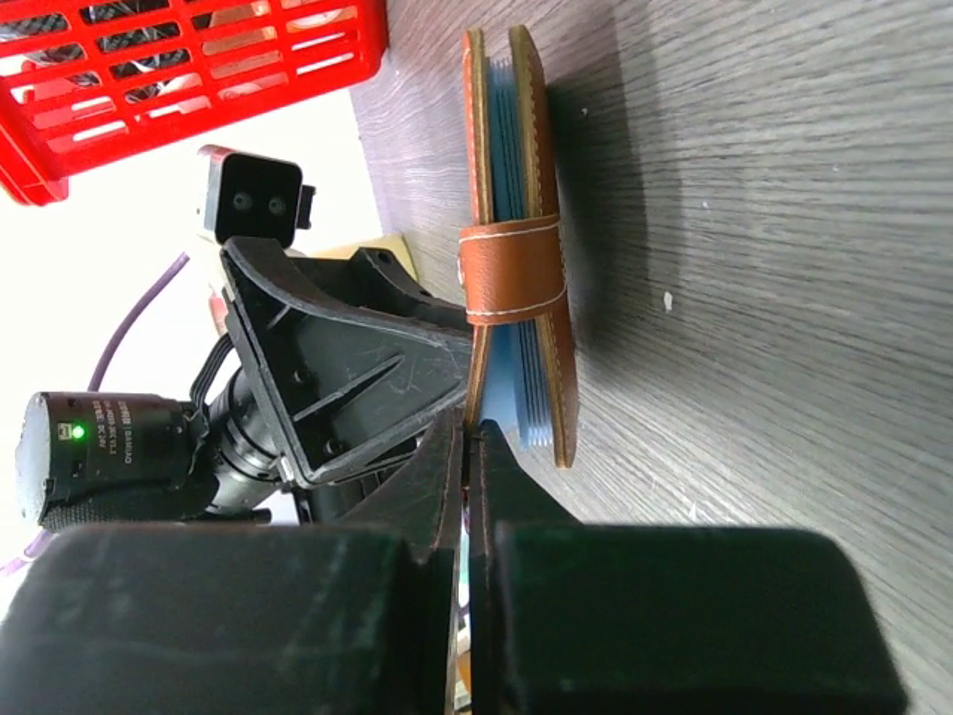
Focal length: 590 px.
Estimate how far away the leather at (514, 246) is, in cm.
14.0
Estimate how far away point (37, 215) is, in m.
0.638
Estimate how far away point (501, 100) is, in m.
0.140
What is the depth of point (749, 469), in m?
0.134
